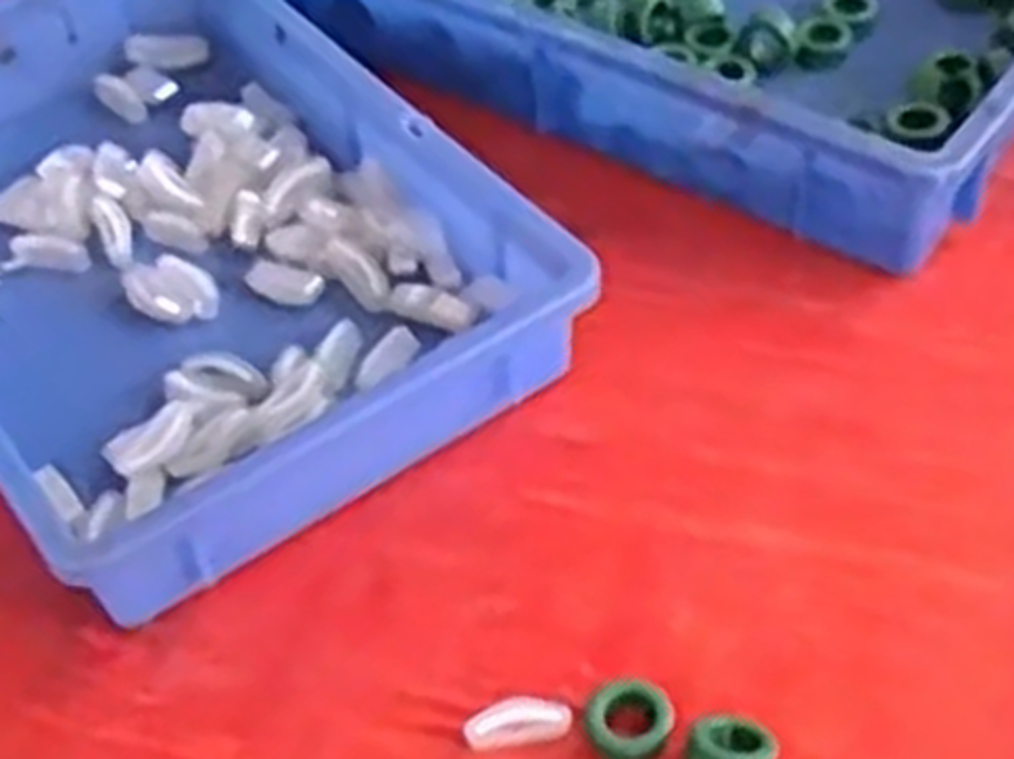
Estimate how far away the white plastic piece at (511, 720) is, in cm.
56.5
